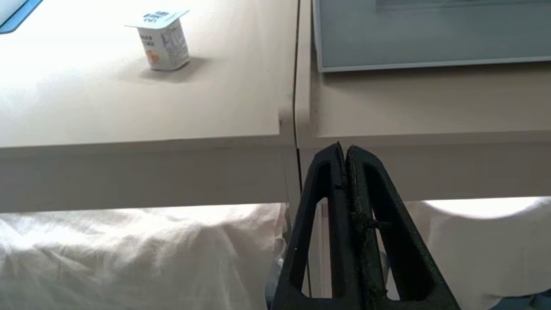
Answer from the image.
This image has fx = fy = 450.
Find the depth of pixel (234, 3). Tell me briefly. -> It's 755 mm away.
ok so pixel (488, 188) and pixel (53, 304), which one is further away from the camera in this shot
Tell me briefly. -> Pixel (53, 304) is further away.
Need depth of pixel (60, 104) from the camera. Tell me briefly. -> Roughly 551 mm from the viewpoint.
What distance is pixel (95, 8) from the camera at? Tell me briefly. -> About 797 mm from the camera.
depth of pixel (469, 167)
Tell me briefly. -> About 472 mm.
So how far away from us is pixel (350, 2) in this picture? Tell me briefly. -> About 482 mm.
